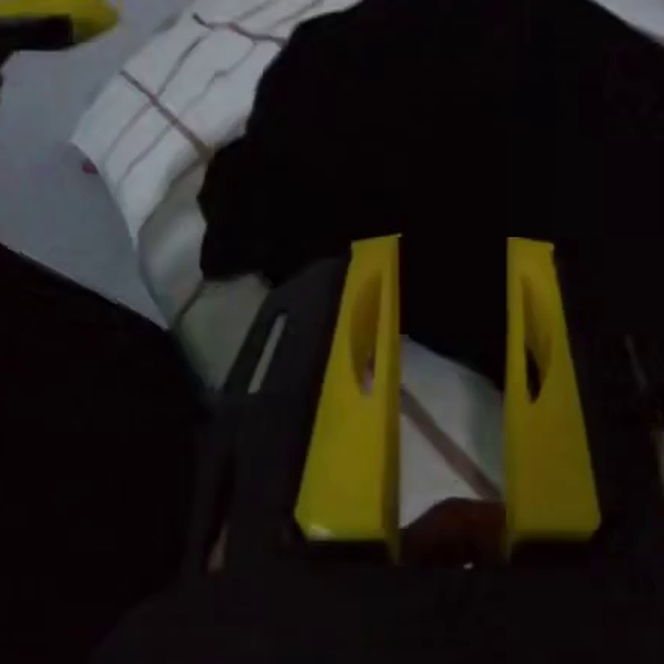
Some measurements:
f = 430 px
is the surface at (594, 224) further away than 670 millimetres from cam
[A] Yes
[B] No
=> B
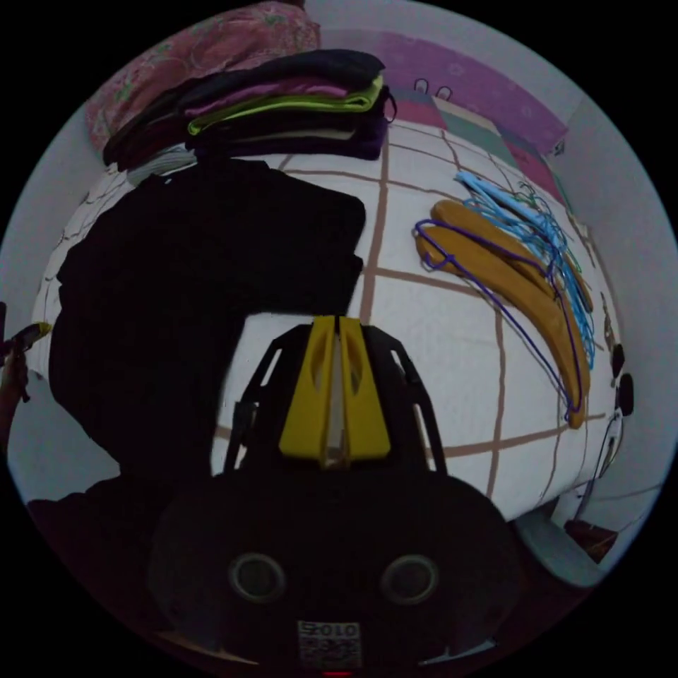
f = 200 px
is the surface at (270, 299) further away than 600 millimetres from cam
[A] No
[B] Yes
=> A
